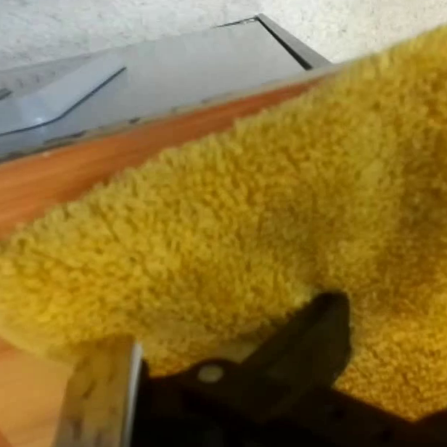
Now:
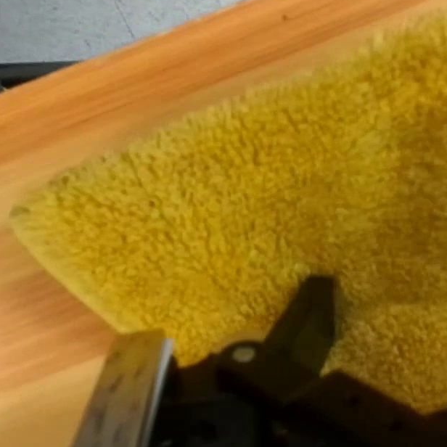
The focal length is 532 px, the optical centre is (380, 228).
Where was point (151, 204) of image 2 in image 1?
moved
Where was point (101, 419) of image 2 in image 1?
on the gripper
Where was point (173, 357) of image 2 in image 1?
on the gripper
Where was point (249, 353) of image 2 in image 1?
on the gripper
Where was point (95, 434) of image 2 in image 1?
on the gripper
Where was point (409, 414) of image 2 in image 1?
on the gripper
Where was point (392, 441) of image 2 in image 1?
on the gripper
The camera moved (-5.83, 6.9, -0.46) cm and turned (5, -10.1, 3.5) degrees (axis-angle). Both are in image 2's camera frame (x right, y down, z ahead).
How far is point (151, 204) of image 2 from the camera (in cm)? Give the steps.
In image 1: it moved, so can't triangulate
Depth ~ 13.9 cm
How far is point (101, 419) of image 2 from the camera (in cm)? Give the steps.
In image 1: it moves with the camera, so can't triangulate
Depth ~ 9.0 cm
